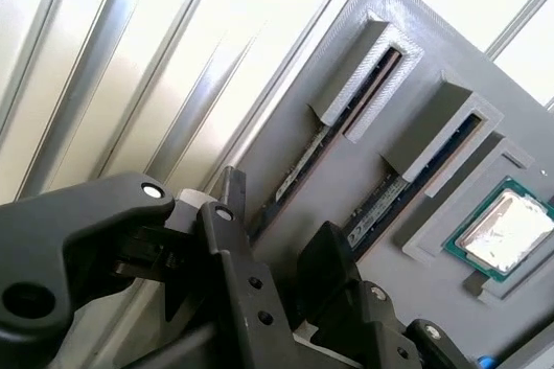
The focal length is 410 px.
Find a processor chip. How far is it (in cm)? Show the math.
Position in the image: (508, 226)
Endpoints: (471, 264), (537, 198)
Apparent span = sqrt((537 - 471)**2 + (264 - 198)**2) = 93 px
Physical span ~ 3.6 cm
Depth = focal length * physical span / apparent span = 410 * 3.6 / 93 = 15.9 cm
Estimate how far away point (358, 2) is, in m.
0.14
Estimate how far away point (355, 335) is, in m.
0.11
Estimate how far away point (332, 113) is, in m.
0.13
